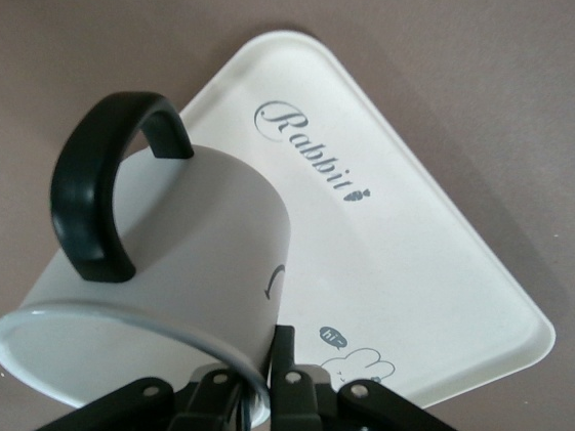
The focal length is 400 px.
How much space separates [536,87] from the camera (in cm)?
20.9

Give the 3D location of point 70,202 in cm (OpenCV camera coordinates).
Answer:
(-5.3, -0.3, 9.8)

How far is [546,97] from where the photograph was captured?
0.692ft

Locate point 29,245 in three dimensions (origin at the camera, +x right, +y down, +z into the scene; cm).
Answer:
(-20.1, 2.3, 30.9)

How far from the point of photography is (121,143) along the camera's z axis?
10.6 centimetres

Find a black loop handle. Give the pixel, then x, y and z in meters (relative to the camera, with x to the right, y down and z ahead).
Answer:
[98, 192], at (-0.047, -0.006, 0.098)

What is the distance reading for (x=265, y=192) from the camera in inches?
6.41

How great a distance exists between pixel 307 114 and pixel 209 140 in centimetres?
6.2

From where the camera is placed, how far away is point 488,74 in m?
0.209

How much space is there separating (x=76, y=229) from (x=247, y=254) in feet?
0.184

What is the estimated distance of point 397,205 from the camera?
0.826 feet

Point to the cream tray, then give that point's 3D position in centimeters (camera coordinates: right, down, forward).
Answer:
(422, 260), at (9.2, 3.1, 27.0)

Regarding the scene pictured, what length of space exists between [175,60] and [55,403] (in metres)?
0.392

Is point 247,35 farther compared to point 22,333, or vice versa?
point 247,35

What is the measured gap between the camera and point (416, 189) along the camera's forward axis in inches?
9.64

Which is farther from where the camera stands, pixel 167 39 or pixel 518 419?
pixel 518 419

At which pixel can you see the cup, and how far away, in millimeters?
(166,268), 119 millimeters

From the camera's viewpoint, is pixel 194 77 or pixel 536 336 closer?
pixel 194 77

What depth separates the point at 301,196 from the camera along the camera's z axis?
0.841ft

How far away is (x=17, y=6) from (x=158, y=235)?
0.626 ft
